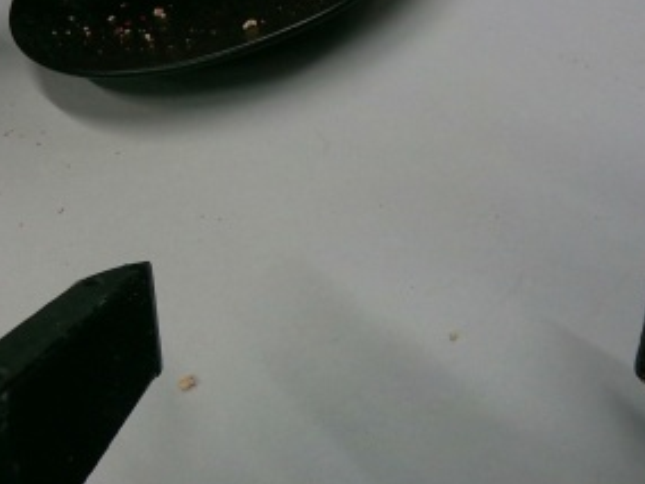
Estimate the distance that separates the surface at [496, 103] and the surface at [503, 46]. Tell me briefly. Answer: 1.2 inches or so.
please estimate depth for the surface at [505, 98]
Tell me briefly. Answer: Approximately 6.3 inches.
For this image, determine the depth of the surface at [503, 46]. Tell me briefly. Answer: That's 6.8 inches.
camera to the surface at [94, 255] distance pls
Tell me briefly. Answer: The camera is 6.5 inches from the surface at [94, 255].
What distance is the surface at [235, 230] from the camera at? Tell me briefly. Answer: About 6.1 inches.
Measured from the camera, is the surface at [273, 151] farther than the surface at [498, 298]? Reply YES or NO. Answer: YES
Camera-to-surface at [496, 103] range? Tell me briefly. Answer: Approximately 6.3 inches.
